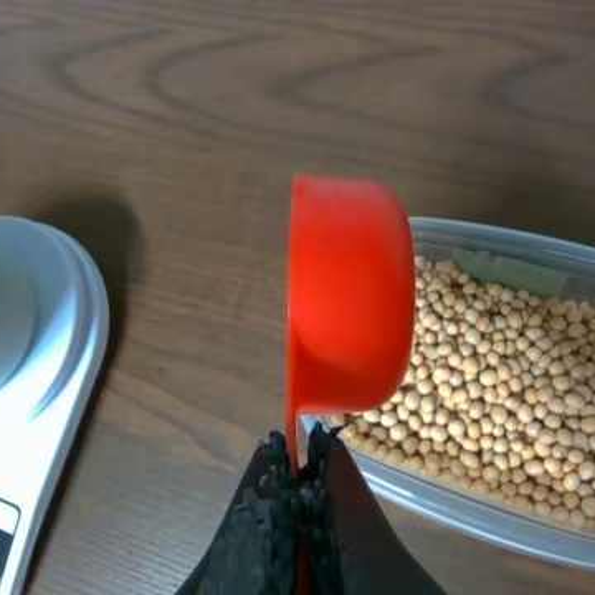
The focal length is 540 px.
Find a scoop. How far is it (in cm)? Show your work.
Pixel: (351, 270)
Endpoints: (287, 317), (413, 320)
Apparent span = sqrt((413 - 287)^2 + (320 - 317)^2) = 126 px
Actual span: about 2.3 cm
Distance from the camera = focal length * actual span / apparent span = 540 * 2.3 / 126 = 9.9 cm
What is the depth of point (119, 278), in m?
0.35
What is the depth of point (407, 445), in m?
0.23
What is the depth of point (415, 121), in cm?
33.2
